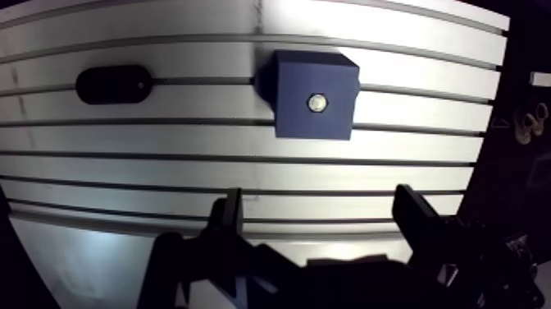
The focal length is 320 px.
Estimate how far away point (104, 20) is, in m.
0.31
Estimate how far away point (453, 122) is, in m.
0.37
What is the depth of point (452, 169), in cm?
40.4
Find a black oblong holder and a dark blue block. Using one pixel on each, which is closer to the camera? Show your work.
Black oblong holder: at (110, 85), depth ~ 33.2 cm
Dark blue block: at (314, 73), depth ~ 27.3 cm
Depths: 27.3 < 33.2
Closer: dark blue block
